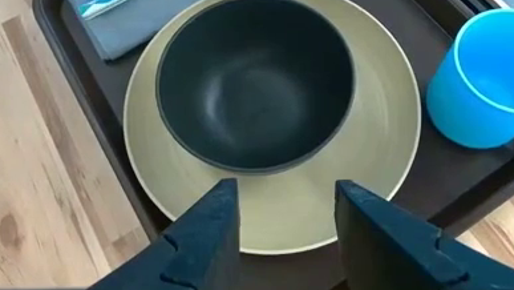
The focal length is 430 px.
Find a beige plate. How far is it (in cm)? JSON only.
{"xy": [367, 154], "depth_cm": 36.7}
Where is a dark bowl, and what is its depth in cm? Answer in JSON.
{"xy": [254, 79], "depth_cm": 38.4}
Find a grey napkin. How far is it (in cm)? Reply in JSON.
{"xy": [125, 27], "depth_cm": 43.7}
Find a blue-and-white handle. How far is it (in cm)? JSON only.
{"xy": [92, 8], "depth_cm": 44.3}
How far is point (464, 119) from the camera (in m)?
0.331
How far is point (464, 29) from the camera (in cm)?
31.2
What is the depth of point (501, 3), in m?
0.410
